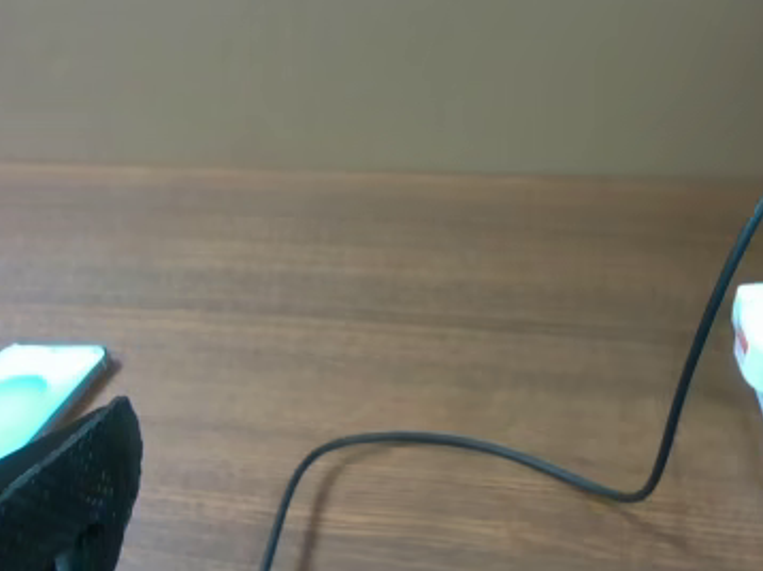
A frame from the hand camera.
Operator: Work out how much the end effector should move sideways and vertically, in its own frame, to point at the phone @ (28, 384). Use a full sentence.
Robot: Aligning the claw with the phone @ (28, 384) in the gripper's frame takes 24.6 cm to the left and 18.2 cm down.
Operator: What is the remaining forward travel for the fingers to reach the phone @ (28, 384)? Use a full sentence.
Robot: The fingertips would come level with the phone @ (28, 384) after a forward move of 22.4 cm.
